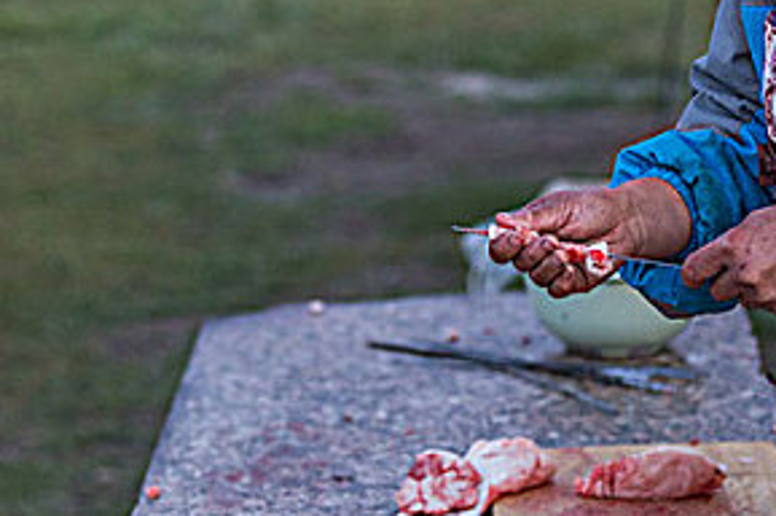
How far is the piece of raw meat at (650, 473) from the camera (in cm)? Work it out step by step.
Edges: (574, 482), (726, 475)
Real span: about 24.1 cm
Span in pixels = sqrt((726 - 574)^2 + (482 - 475)^2) = 152 px
Focal length: about 1620 px
Distance from the camera = focal length * real span / span in pixels = 1620 * 24.1 / 152 = 256.9 cm
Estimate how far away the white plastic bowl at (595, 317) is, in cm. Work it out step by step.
Edges: (541, 324), (685, 321)
Real span: about 29.5 cm
Span in pixels = sqrt((685 - 541)^2 + (324 - 321)^2) = 144 px
Distance from the camera = focal length * real span / span in pixels = 1620 * 29.5 / 144 = 331.9 cm
